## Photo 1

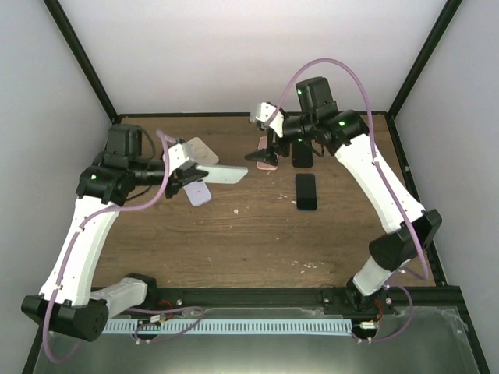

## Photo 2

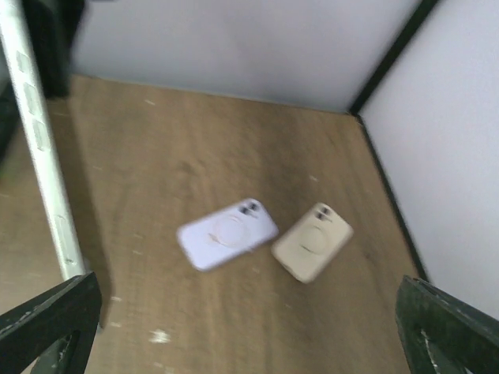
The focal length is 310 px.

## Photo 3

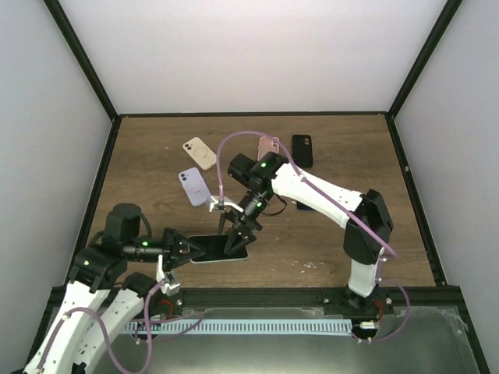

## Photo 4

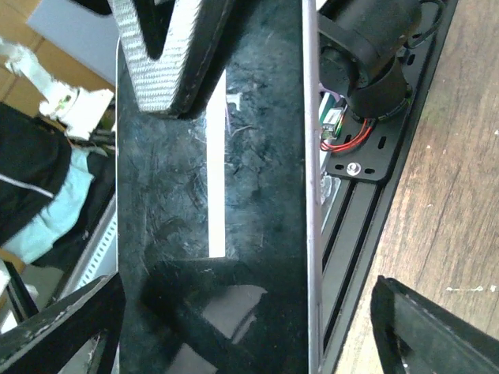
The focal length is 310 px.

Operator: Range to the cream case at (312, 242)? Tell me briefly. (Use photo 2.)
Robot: 20.7 inches or so.
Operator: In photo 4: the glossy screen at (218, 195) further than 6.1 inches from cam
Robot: No.
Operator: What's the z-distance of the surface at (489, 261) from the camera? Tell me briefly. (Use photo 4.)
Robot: Looks like 9.6 inches.
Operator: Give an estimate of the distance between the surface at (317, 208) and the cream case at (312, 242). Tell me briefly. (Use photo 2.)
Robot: roughly 2.8 inches
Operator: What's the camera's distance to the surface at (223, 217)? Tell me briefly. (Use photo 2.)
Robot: About 20.0 inches from the camera.
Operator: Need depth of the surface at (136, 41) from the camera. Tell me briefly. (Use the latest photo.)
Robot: Maybe 3.3 inches.
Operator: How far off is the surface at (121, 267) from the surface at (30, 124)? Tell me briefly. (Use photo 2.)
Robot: 14.0 inches
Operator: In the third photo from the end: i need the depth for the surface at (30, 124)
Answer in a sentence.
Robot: I'd estimate 4.7 inches.
